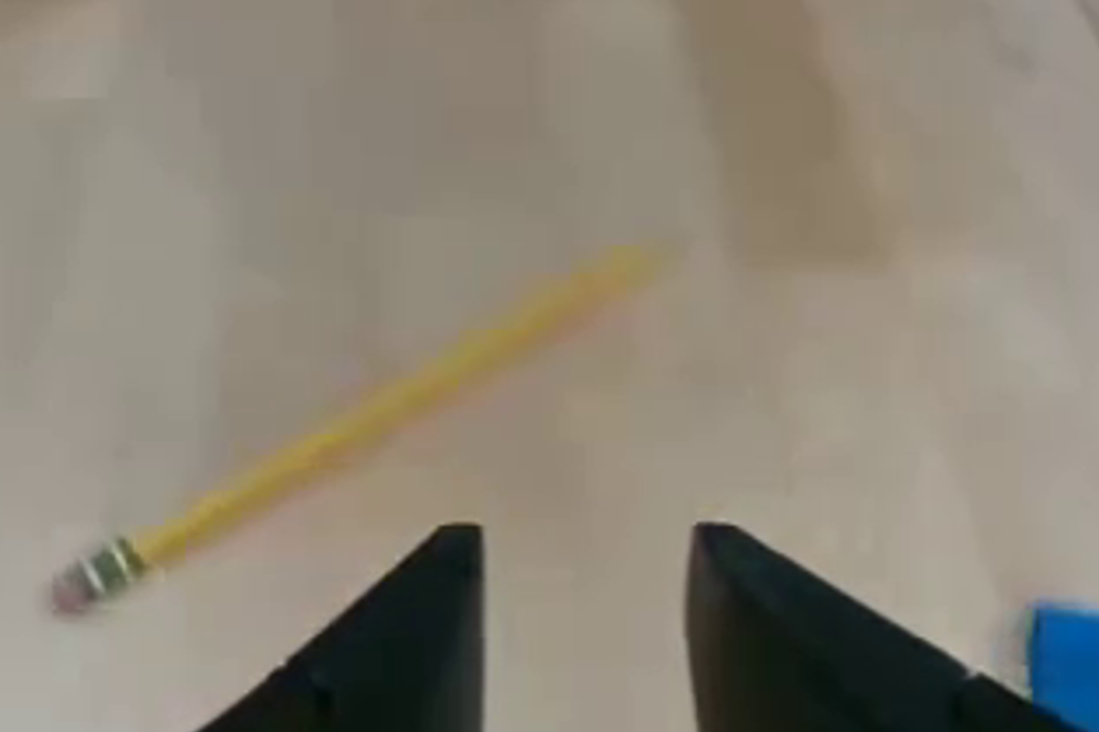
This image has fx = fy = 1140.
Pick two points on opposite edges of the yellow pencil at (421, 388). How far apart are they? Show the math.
Real span: about 18.5 cm
Edges: (54, 601), (654, 254)
Span in pixels = sqrt((654 - 54)^2 + (601 - 254)^2) = 693 px
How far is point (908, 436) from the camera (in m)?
0.29
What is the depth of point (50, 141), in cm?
34.8
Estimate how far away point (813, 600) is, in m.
0.09
